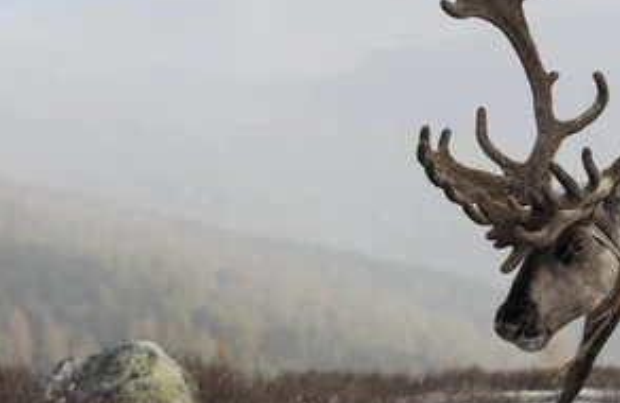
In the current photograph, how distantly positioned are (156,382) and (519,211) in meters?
5.97

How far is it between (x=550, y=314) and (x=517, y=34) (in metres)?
1.32

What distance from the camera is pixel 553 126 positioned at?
19.0 feet

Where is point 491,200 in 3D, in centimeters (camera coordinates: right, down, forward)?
(72, 0, 549)

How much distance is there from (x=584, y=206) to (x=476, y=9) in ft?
3.57

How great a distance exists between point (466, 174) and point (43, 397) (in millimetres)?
6539

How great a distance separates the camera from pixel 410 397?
15.4m

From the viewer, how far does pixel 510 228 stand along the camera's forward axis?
18.0ft

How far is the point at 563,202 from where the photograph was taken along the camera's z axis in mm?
5397

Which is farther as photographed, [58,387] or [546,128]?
[58,387]

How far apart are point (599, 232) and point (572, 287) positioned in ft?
0.82

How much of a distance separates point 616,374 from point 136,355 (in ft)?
30.2

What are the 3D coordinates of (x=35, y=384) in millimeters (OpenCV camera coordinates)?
(-2360, 1576, 12094)

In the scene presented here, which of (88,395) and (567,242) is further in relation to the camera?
(88,395)

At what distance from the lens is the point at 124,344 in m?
11.8

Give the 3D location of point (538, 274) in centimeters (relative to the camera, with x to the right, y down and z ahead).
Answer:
(89, 29, 542)

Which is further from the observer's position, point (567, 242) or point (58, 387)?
point (58, 387)

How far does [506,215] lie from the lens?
5.48 meters

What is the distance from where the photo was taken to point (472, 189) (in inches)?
221

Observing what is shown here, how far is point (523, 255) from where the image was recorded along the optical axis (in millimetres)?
5512

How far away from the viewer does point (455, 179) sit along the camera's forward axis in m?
5.67
